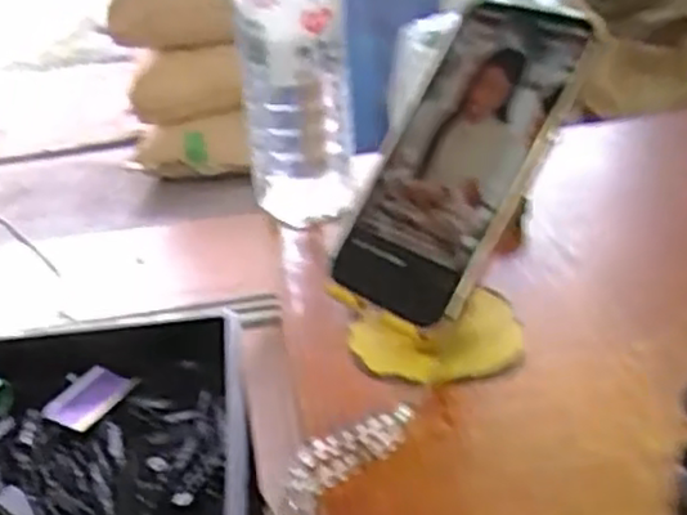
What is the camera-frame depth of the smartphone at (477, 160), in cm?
42.1
